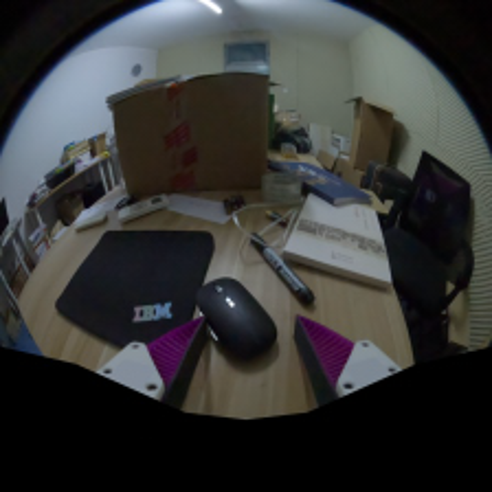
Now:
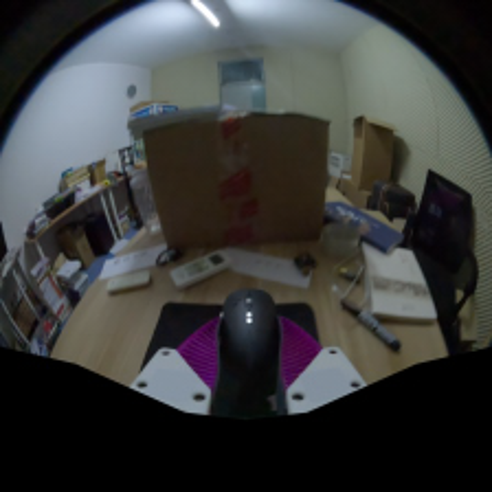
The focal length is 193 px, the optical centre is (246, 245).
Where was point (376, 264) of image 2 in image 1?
[315, 212]
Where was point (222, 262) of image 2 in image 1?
[160, 202]
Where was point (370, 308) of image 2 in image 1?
[283, 247]
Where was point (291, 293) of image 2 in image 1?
[205, 226]
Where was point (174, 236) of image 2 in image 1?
[132, 184]
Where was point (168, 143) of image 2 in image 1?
[129, 109]
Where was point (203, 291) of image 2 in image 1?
[137, 223]
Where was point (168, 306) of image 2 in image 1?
[107, 233]
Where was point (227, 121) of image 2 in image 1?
[171, 86]
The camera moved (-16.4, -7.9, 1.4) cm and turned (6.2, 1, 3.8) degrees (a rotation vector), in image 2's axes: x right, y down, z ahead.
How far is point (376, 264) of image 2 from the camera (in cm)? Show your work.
Match in image 1: (315, 212)
Lens distortion: too large to triangulate
Depth ≈ 35.4 cm
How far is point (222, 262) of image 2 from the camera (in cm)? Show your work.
Match in image 1: (160, 202)
Lens distortion: too large to triangulate
Depth ≈ 40.3 cm
